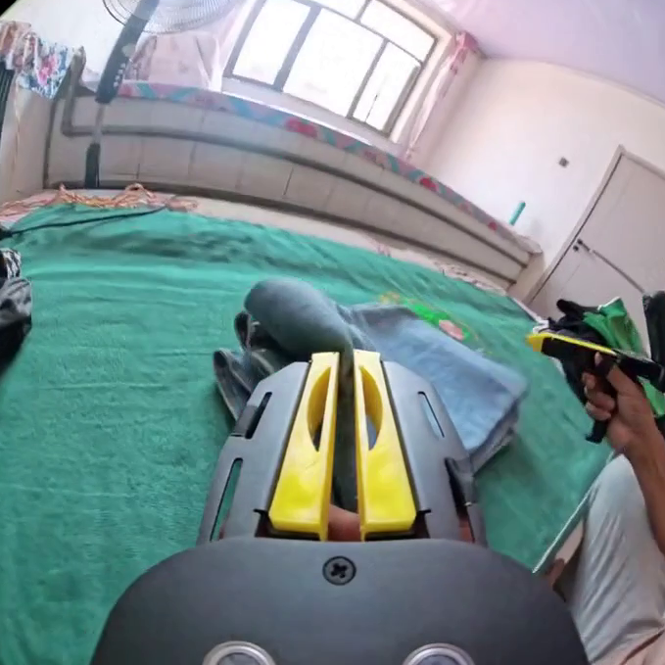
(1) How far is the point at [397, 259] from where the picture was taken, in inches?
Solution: Roughly 33.2 inches from the viewpoint.
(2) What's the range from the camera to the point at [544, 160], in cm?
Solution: 211.3 centimeters.
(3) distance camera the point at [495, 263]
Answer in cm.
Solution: 217.8 centimeters.
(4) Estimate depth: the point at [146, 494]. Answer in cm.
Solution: I'd estimate 16.1 centimeters.
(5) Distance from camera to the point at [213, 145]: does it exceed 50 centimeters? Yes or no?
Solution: yes
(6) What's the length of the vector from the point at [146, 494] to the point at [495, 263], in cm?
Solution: roughly 267.7 centimeters
